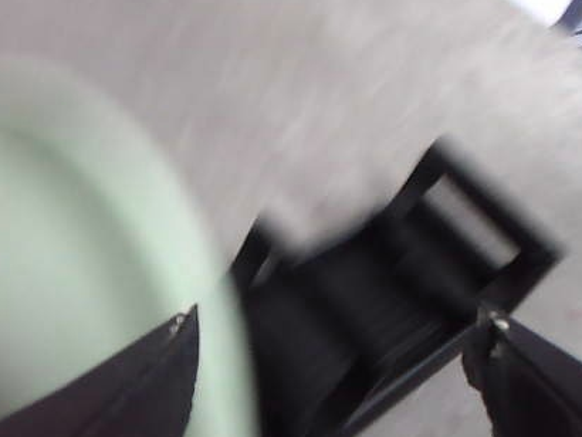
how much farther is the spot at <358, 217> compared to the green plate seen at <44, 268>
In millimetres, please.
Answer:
226 millimeters
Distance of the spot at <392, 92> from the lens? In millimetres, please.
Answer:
610 millimeters
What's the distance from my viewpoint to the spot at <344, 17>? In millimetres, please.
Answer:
681 millimeters
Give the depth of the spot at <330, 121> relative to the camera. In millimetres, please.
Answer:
547 millimeters
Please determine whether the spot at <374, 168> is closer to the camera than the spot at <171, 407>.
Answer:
no
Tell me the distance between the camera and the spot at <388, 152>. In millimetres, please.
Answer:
543 millimeters
